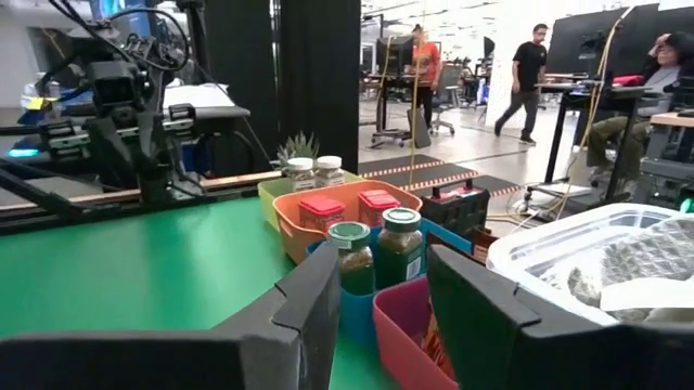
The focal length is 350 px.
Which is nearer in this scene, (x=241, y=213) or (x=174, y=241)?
(x=174, y=241)

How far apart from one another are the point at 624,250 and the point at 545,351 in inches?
8.57

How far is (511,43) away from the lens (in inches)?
188.54

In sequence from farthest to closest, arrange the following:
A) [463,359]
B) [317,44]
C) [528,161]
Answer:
[528,161], [317,44], [463,359]

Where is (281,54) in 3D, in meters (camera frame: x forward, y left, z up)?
(2.303, 0.467, 0.931)

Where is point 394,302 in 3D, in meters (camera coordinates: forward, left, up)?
(0.343, -0.041, -0.104)

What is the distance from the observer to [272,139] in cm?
244.2

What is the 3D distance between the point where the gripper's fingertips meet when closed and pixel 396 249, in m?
0.293

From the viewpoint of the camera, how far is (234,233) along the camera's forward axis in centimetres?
60.7

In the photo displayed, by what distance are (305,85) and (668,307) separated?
7.967 feet

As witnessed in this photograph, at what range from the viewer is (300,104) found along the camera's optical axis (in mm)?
2437

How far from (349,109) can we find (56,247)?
216.9 centimetres

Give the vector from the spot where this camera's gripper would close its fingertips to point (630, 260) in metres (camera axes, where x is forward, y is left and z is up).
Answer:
(0.103, -0.159, -0.021)

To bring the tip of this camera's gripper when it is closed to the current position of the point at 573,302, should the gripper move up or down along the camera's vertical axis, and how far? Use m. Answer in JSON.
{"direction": "down", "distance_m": 0.032}

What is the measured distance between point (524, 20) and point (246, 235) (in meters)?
5.141

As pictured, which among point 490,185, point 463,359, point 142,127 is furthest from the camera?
point 490,185

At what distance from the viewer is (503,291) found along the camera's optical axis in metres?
0.072

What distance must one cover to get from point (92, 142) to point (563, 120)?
347.7 cm

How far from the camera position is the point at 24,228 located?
605 millimetres

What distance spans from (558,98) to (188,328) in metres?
3.415

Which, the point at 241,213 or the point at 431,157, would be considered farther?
the point at 431,157

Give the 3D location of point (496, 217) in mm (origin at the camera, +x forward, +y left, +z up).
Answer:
(2877, -1179, -172)

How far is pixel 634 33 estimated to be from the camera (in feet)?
7.781

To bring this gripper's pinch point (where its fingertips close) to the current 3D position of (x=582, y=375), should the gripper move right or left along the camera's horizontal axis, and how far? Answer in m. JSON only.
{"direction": "right", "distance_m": 0.019}

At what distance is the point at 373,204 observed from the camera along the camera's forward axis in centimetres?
50.8

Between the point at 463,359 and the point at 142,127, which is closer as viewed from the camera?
the point at 463,359

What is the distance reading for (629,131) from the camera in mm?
2545
